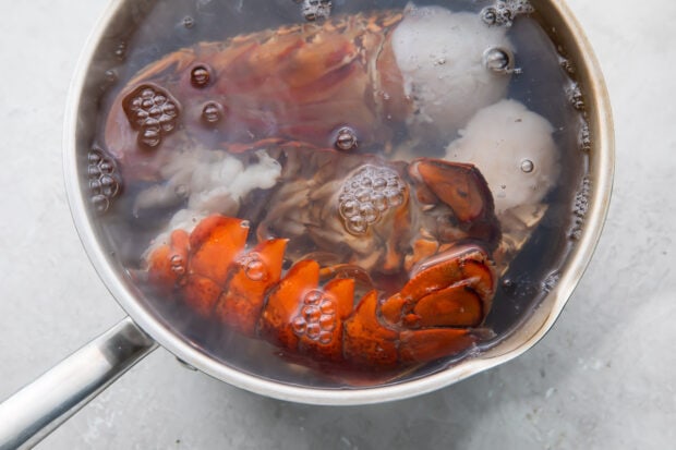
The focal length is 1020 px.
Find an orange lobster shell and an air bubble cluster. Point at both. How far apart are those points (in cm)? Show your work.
Orange lobster shell: at (325, 303), depth ~ 38.5 cm
Air bubble cluster: at (370, 196), depth ~ 39.0 cm
Gap in the image plane ~ 4.4 cm
Depth gap = 39.0 - 38.5 = 0.5 cm
Distance = sqrt(gap in the image plane**2 + depth gap**2) = sqrt(4.4**2 + 0.5**2) = 4.4 cm
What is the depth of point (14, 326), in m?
0.467
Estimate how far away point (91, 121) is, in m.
0.378
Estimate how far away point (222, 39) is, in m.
0.396
